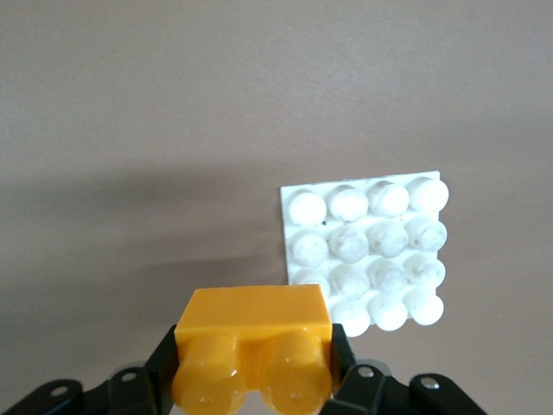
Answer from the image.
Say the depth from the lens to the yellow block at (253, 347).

13.6cm

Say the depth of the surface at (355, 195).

23.8cm

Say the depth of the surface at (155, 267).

26.0cm

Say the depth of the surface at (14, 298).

25.3cm

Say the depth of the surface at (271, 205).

25.9cm

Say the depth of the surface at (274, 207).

26.0cm

